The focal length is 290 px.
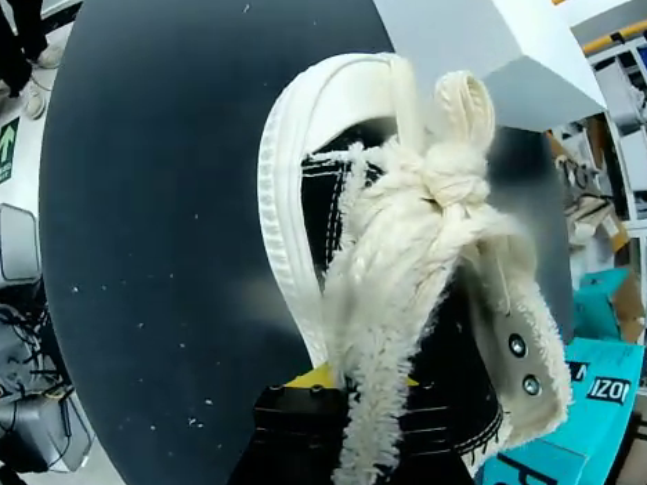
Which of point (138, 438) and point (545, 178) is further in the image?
point (545, 178)

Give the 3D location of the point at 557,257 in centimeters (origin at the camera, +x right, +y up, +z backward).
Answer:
(37.1, -2.1, -35.6)

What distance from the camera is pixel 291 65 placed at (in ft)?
0.773

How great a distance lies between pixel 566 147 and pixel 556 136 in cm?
12.0

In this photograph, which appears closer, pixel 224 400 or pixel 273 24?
pixel 224 400

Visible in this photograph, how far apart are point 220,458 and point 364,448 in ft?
0.671

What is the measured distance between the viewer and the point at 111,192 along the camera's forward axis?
180mm

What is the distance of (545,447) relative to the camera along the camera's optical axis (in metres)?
0.190

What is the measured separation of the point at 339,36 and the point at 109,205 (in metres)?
0.269

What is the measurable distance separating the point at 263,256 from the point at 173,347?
99 millimetres

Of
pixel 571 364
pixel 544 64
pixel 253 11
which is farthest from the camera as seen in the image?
pixel 571 364

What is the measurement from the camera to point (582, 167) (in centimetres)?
118.5

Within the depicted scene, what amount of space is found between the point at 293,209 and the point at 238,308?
0.427 ft

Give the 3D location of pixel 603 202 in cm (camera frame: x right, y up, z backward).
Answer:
(144.9, 23.6, -99.1)

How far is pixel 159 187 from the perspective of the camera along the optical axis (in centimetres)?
19.4

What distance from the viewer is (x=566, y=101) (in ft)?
0.741

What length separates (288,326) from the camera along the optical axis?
217 millimetres

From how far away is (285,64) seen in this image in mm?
234

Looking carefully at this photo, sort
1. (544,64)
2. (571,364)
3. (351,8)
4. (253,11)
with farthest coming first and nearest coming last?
(571,364), (351,8), (253,11), (544,64)

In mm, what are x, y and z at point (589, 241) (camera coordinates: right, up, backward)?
(1688, 31, -1293)

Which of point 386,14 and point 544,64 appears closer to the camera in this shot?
point 544,64

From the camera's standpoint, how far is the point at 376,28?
27.2 centimetres

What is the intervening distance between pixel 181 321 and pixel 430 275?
0.182 m
